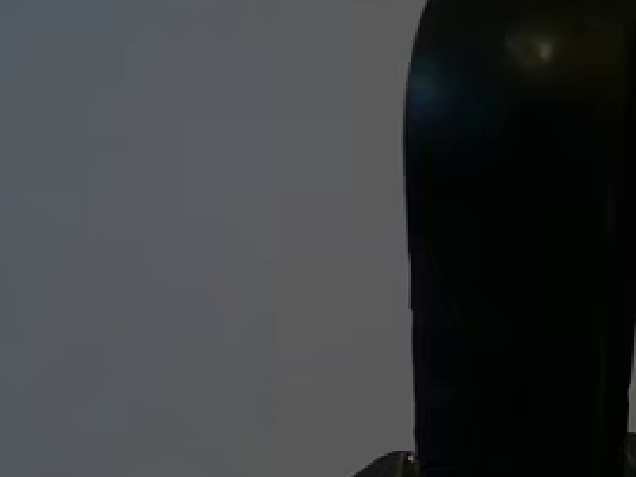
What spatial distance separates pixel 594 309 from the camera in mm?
62

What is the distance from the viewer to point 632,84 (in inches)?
2.48

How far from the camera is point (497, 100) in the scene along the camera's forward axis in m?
0.062

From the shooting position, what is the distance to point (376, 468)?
0.316 ft

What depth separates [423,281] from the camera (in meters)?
0.067

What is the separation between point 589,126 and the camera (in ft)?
0.200

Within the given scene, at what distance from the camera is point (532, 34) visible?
0.205ft
